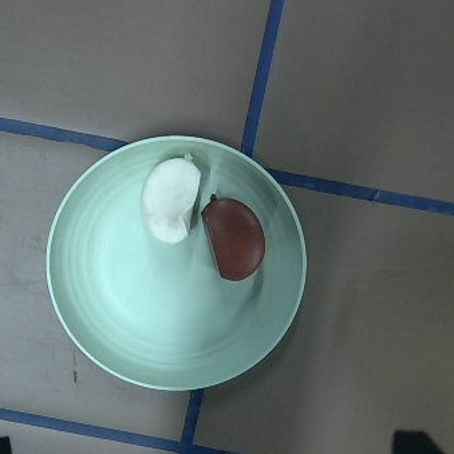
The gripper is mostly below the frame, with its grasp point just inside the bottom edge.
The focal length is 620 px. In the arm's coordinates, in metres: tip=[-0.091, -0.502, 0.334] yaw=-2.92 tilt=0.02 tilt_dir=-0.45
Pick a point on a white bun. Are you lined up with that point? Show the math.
White bun: pixel (172, 200)
Going straight down, the gripper lands at: (175, 259)
Gap right in the picture ≈ -0.002 m
Gap up in the picture ≈ 0.050 m
Picture right, in the arm's axes = (cos(yaw), sin(yaw)) = (cos(-2.92), sin(-2.92)) = (-0.976, -0.220)
Picture up, in the arm's axes = (-sin(yaw), cos(yaw)) = (0.220, -0.976)
Move = gap right × picture right + gap up × picture up = -0.002 × (-0.976, -0.220) + 0.050 × (0.220, -0.976) = (0.013, -0.048) m
Goal = tip + move = (-0.091, -0.502) + (0.013, -0.048) = (-0.078, -0.550) m
Distance to move = √(0.013² + (-0.048)²) = 0.050 m
Lined up (within 0.02 m)? 0.050 ≥ 0.02, so no
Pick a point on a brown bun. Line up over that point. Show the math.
Brown bun: pixel (236, 240)
Going straight down, the gripper lands at: (175, 259)
Gap right in the picture ≈ 0.044 m
Gap up in the picture ≈ 0.020 m
Picture right, in the arm's axes = (cos(yaw), sin(yaw)) = (cos(-2.92), sin(-2.92)) = (-0.976, -0.220)
Picture up, in the arm's axes = (-sin(yaw), cos(yaw)) = (0.220, -0.976)
Move = gap right × picture right + gap up × picture up = 0.044 × (-0.976, -0.220) + 0.020 × (0.220, -0.976) = (-0.039, -0.029) m
Goal = tip + move = (-0.091, -0.502) + (-0.039, -0.029) = (-0.130, -0.531) m
Distance to move = √((-0.039)² + (-0.029)²) = 0.049 m
Lined up before moving (within 0.02 m)? 0.049 ≥ 0.02, so no
